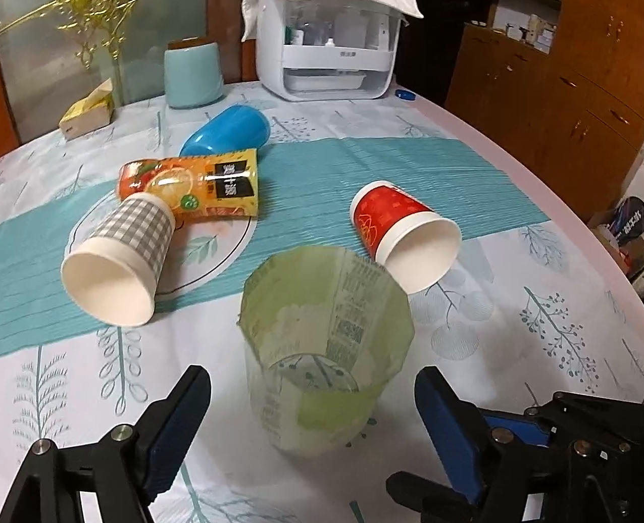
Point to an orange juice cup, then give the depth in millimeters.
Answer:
(194, 185), 234 millimeters

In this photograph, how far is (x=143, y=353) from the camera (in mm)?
180

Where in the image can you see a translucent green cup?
[326,351]

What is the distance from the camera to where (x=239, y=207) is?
25.4 cm

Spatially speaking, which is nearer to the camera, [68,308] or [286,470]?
[286,470]

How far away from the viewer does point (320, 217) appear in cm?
29.5

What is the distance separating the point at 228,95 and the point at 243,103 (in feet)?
0.258

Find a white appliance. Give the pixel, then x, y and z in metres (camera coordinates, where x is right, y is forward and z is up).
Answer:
[326, 43], at (0.012, 0.458, 0.393)

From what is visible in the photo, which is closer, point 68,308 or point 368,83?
point 68,308

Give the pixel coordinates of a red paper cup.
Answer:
[404, 240]

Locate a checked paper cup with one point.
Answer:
(118, 260)

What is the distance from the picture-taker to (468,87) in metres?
1.738

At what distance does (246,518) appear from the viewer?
0.119 meters

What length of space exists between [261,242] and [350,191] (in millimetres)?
122

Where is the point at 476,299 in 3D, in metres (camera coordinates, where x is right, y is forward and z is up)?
(0.134, 0.246, -0.031)

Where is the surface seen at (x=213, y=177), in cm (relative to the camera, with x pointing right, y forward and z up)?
(-8.7, 23.7, 7.0)

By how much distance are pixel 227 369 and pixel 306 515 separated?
0.337ft

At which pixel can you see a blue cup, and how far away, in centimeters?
[229, 129], 30.3 centimeters

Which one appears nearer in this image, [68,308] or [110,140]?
[68,308]

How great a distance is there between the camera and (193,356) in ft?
0.604

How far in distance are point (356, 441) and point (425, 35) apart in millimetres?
2332

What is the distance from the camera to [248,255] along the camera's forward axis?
252 millimetres

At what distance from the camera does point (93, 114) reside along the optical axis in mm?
418
